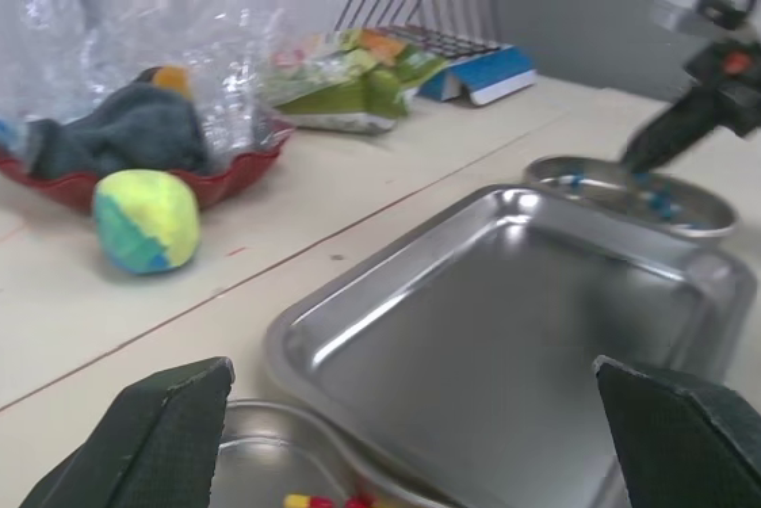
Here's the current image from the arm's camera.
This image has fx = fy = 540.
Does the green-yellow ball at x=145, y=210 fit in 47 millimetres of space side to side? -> no
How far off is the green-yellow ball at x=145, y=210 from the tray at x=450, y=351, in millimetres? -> 204 millimetres
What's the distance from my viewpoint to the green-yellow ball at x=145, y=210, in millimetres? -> 324 millimetres
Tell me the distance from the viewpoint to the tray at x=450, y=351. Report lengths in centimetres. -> 31.7 centimetres
